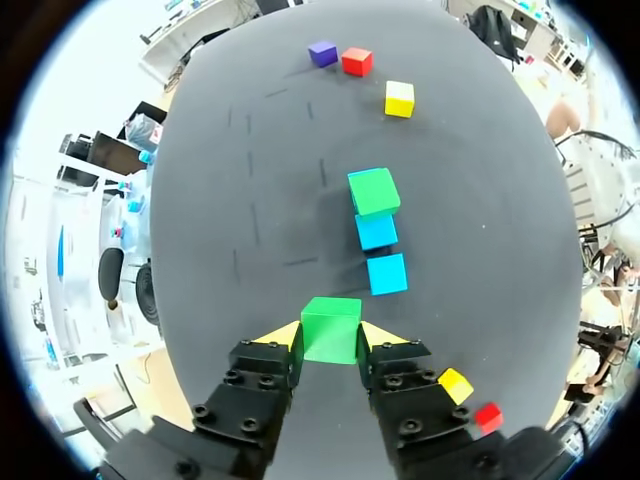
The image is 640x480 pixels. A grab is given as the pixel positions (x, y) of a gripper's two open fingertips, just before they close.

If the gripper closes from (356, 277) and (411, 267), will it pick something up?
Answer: Yes

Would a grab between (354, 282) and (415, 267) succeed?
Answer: Yes

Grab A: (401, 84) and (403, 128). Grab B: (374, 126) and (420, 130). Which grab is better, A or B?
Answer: A

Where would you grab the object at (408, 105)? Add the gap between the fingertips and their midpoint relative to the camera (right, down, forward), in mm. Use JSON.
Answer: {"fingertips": [[376, 101], [419, 107]], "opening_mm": 52, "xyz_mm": [79, -163, 196]}

